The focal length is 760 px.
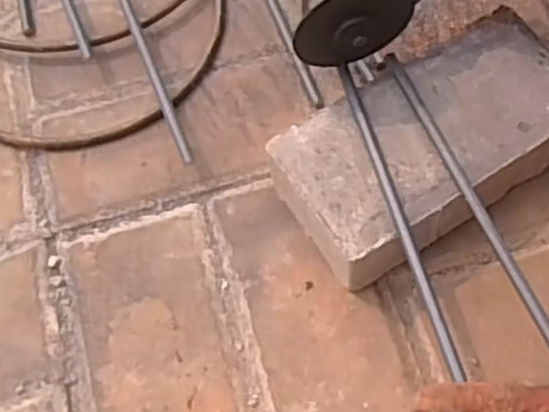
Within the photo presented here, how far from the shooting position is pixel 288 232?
1.738 feet

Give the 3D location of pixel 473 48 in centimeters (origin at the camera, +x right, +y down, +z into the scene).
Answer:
(13.7, -10.9, 51.1)

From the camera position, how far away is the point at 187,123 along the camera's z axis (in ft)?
1.896

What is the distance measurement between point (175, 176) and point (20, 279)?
0.409 ft

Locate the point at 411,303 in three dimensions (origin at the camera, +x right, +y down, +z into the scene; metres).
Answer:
(0.093, 0.067, 0.507)

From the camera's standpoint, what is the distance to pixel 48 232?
55.4 cm

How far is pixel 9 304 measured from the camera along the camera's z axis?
0.530m

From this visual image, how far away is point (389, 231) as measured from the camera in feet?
1.524

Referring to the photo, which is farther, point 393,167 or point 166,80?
point 166,80

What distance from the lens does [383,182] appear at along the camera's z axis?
0.474 metres

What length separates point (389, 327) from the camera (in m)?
0.496

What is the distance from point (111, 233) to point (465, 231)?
248 mm

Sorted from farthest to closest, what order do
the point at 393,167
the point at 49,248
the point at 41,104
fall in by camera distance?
the point at 41,104, the point at 49,248, the point at 393,167

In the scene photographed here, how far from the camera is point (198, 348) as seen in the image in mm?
502

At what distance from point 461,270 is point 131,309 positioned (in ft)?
0.736

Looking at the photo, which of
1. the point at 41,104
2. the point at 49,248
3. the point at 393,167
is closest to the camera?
the point at 393,167

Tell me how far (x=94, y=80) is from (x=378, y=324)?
0.294 metres

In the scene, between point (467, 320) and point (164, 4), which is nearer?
point (467, 320)

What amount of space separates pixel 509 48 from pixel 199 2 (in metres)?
0.263

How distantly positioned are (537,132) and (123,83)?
318 millimetres

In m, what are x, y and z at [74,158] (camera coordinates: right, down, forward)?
(-0.145, -0.035, 0.575)

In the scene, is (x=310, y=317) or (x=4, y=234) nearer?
(x=310, y=317)

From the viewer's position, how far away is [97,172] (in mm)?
569
